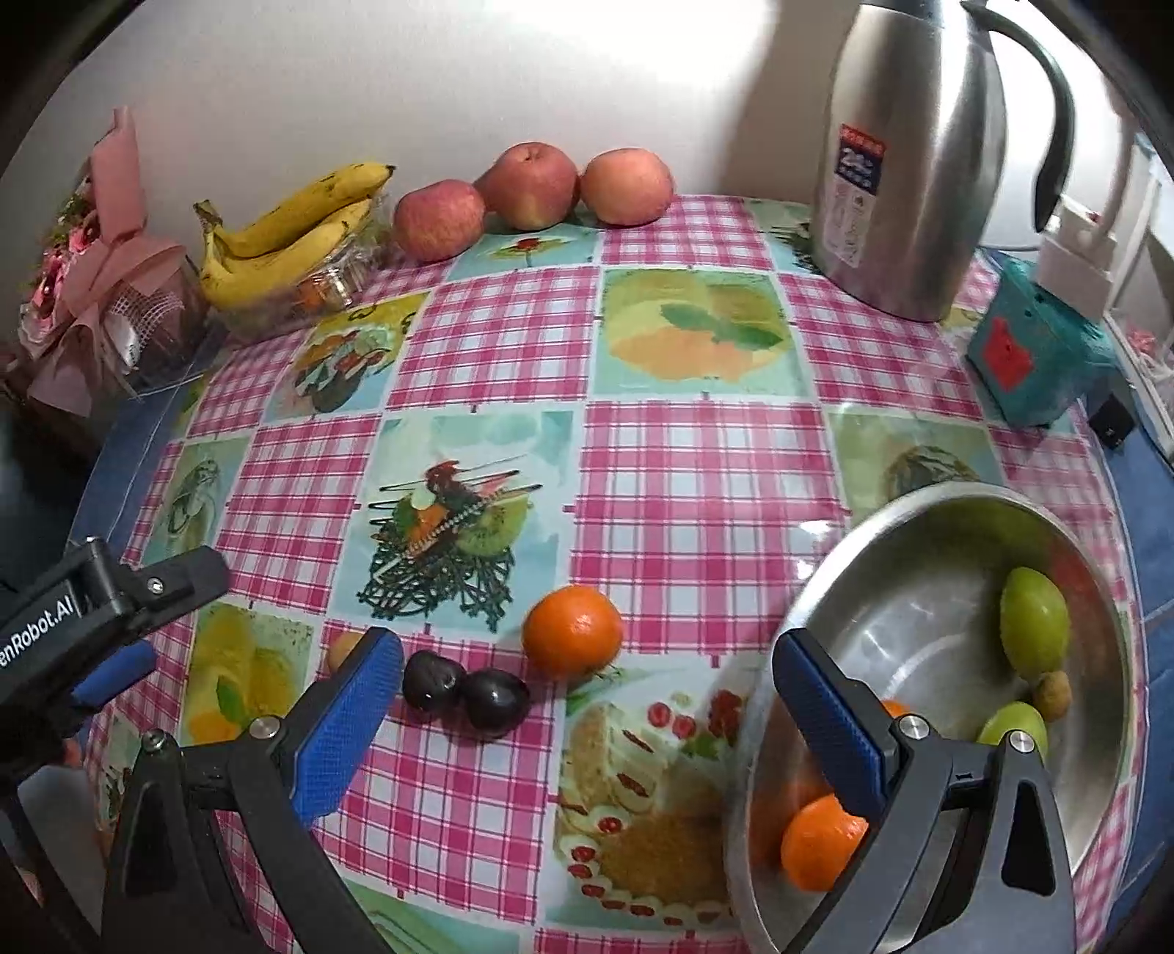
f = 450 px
As a shutter curtain closes across the frame starting from the left, which is hidden last, the orange located at (x=572, y=630) or the brushed steel kettle? The brushed steel kettle.
If your gaze crosses the photo side to side and lands on the orange located at (x=572, y=630) later than the brushed steel kettle, which edge is it heading toward, right or left? Left.
With y measured upward from the image's bottom edge, which of the brushed steel kettle or the orange located at (x=572, y=630) comes first when sorting by y ascending? The orange.
